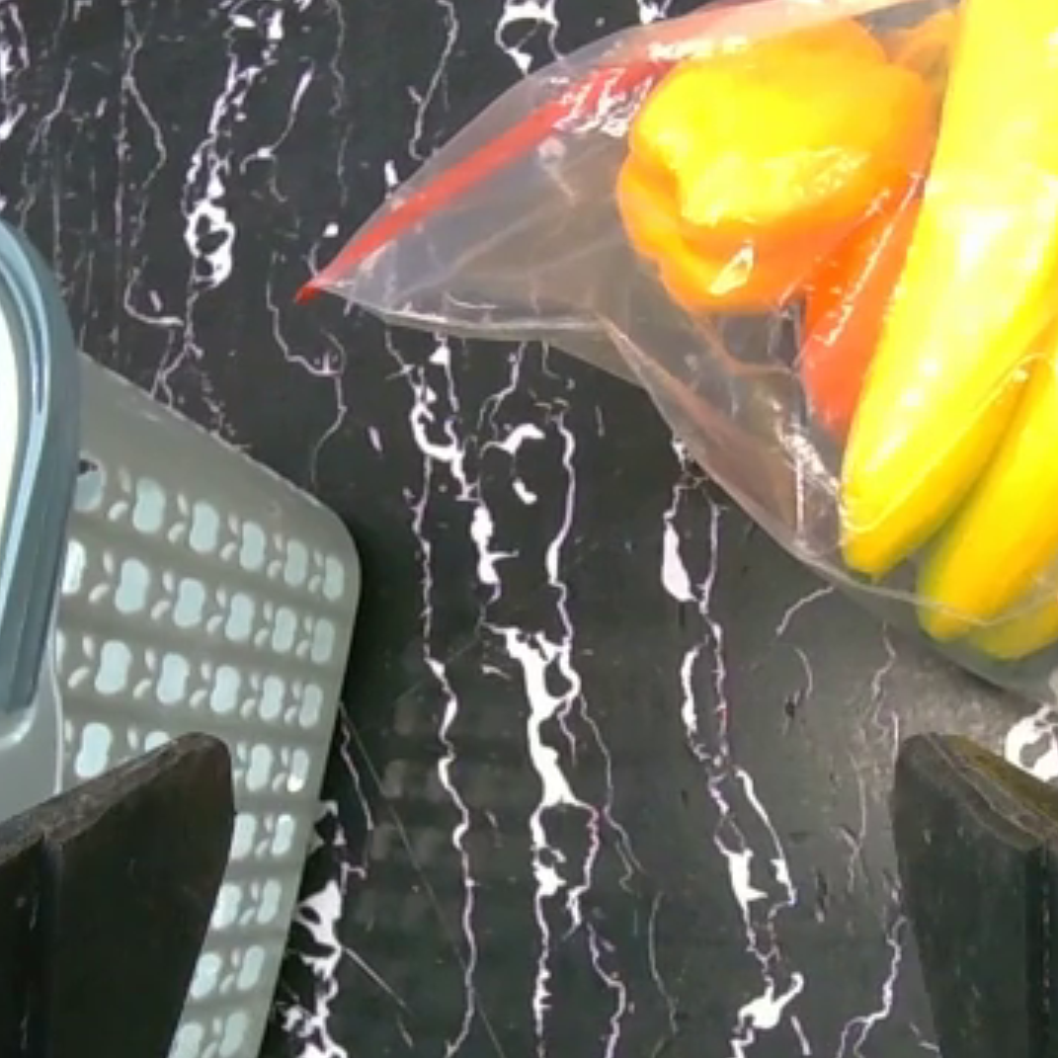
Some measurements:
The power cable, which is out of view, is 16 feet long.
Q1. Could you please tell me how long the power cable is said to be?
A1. 16 feet.

Q2. For my lab report, what is the width of the yellow-orange bell pepper seen at (772, 140), in cm?
A2. Approximately 7.6 centimeters

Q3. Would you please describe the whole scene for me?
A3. A clear plastic bag holding an orange bell pepper and other yellow and orange produce lies on a black surface with white marble-like veins. A grey perforated plastic basket sits on the left. Two dark gripper fingers reach in from the lower corners.

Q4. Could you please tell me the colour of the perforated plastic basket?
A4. The perforated basket is grey.

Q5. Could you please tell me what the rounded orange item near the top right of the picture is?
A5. A bell pepper.

